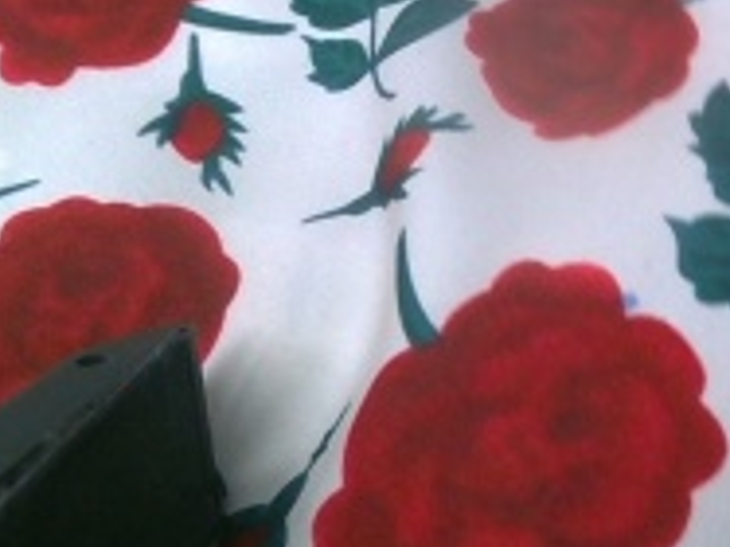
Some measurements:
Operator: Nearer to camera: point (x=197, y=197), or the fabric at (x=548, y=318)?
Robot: The fabric at (x=548, y=318).
